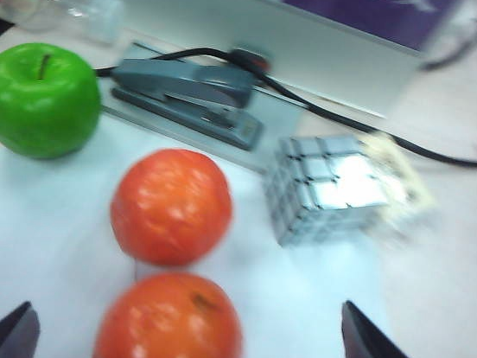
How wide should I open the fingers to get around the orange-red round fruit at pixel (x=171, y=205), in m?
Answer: 0.072 m
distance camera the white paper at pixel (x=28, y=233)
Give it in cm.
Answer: 26.8 cm
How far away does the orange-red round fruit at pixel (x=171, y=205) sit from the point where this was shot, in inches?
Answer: 8.5 in
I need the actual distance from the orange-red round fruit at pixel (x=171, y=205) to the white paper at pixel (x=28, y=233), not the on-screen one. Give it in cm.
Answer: 11.8 cm
